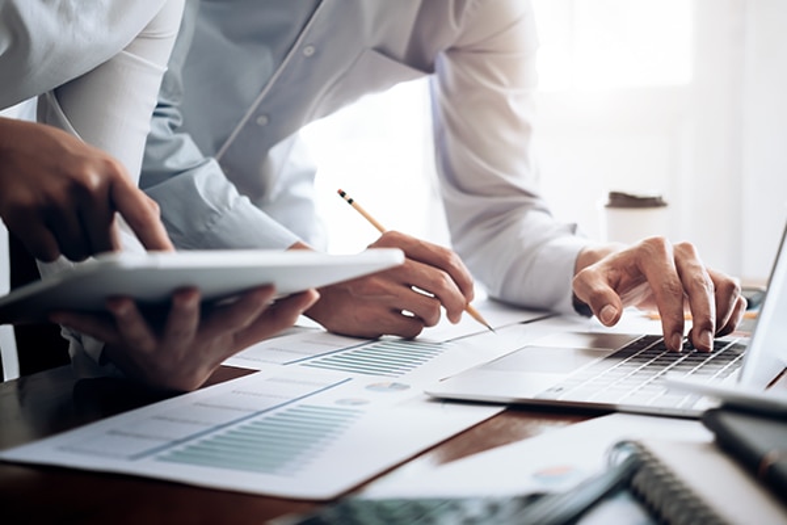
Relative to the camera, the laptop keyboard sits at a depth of 0.961 metres.
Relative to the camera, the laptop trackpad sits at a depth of 1.050 metres.
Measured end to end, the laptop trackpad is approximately 0.120 metres.
